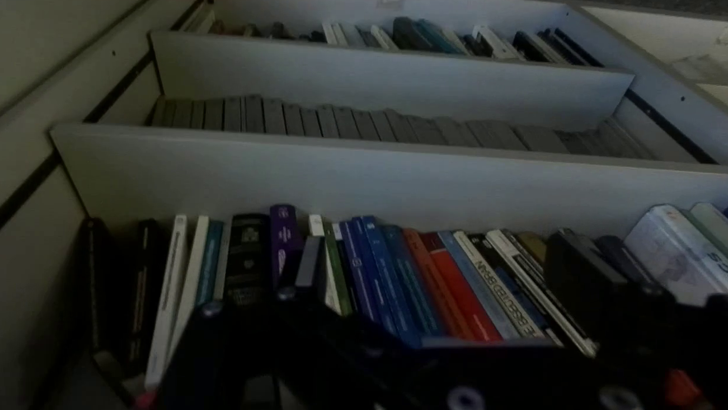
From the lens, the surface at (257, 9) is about 110.4 centimeters away.
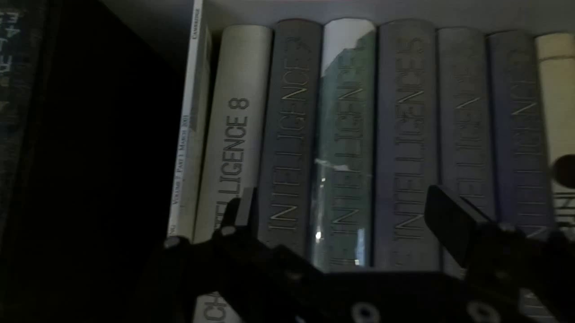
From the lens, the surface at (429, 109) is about 21.4 centimeters away.
